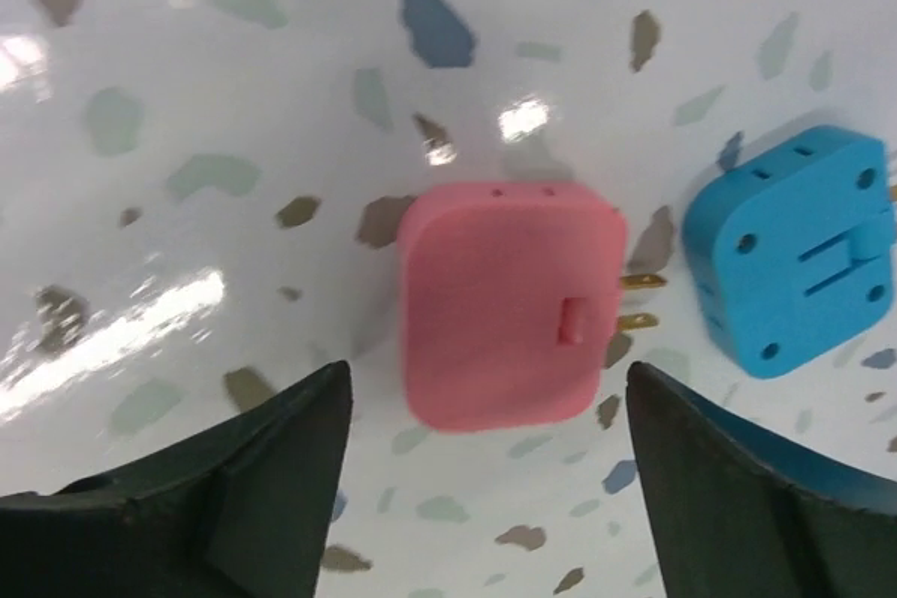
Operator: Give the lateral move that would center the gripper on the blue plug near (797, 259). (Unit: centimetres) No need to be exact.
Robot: right by 8 centimetres
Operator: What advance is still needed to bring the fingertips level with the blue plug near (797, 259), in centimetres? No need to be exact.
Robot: 3 centimetres
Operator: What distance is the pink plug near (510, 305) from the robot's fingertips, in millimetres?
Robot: 20 millimetres
